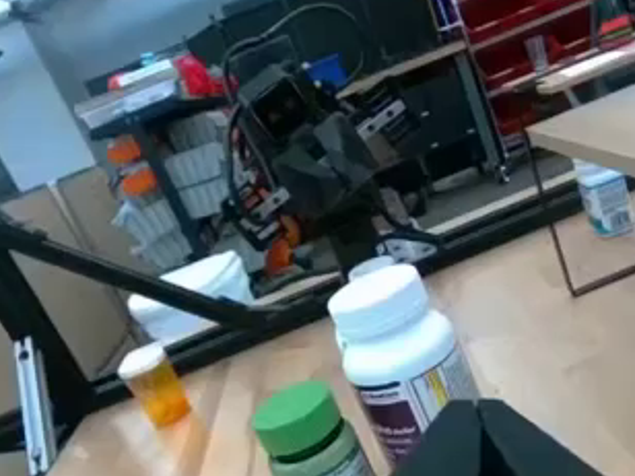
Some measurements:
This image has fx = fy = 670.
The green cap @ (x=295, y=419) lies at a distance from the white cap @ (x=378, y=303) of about 0.070 m.
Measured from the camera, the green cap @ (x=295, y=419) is 0.330 m away.
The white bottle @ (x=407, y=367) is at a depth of 0.336 m.
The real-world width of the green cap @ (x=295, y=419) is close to 0.042 m.
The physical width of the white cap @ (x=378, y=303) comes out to 0.050 m.
